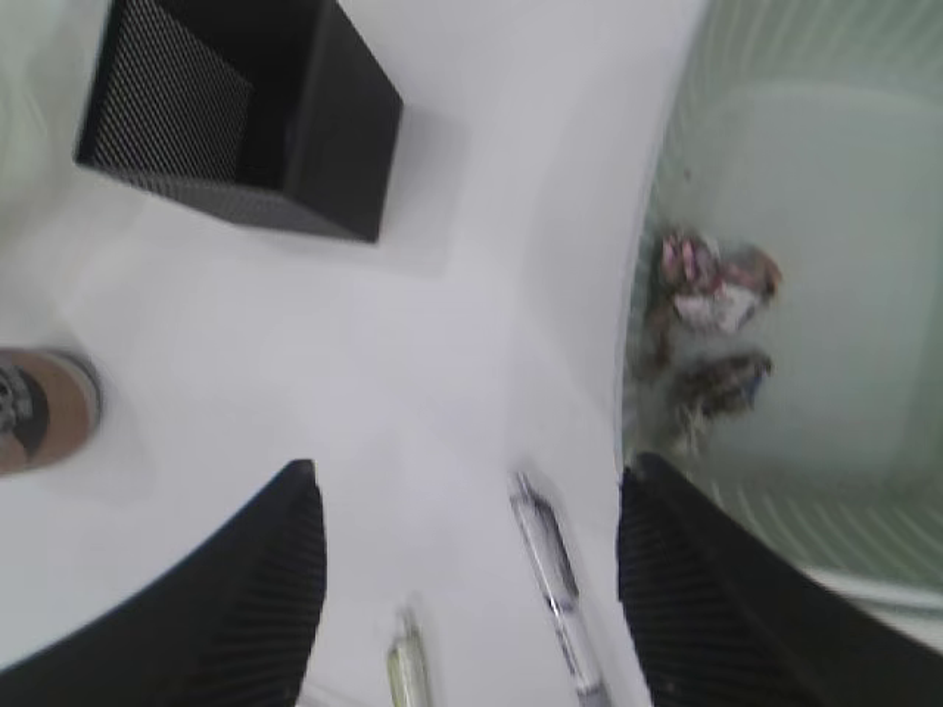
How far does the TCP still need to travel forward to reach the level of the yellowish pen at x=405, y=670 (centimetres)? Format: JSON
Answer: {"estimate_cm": 11.9}
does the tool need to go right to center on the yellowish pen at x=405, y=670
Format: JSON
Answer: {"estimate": false}
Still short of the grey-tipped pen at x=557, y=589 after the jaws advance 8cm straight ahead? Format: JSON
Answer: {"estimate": true}
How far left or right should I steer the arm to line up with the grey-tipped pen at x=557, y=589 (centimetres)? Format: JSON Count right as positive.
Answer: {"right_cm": 3.9}
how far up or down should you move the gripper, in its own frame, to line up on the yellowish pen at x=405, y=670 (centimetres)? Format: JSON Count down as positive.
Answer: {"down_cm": 18.5}
